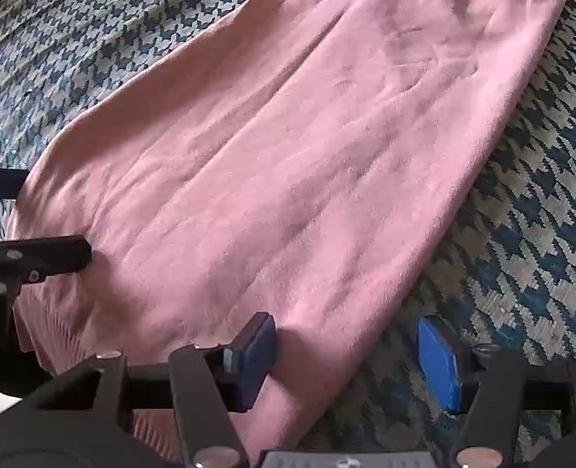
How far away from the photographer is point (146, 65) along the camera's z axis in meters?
0.28

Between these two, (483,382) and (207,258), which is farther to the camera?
(207,258)

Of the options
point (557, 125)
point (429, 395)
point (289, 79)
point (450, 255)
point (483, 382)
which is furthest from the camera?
point (289, 79)

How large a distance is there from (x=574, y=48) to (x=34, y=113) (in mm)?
377

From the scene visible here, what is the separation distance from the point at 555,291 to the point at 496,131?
8.3 cm

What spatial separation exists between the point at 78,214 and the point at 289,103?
0.12 metres

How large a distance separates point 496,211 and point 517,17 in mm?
165

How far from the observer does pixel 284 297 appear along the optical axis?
0.17 meters

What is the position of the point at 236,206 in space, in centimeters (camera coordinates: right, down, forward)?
(-2.2, -1.1, 19.2)

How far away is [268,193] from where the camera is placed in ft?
0.64

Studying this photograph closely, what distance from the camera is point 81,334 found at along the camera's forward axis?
0.16 m

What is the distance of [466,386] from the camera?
0.08 meters

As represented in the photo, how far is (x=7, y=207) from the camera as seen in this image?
24.4 cm

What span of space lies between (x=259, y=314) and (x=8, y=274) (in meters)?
0.10

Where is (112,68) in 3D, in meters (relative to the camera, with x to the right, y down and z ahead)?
(-0.130, -0.116, 0.291)

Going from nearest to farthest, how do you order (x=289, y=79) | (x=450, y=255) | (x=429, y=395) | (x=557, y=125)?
(x=429, y=395) → (x=450, y=255) → (x=557, y=125) → (x=289, y=79)

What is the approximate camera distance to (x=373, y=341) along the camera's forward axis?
14.9 centimetres

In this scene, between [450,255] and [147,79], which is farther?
[147,79]

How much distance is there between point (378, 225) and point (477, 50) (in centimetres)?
15.0

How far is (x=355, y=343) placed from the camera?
0.483 ft

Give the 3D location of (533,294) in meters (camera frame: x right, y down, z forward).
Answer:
(0.094, 0.024, 0.154)

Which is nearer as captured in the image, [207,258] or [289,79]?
[207,258]

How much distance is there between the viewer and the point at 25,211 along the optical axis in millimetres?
222
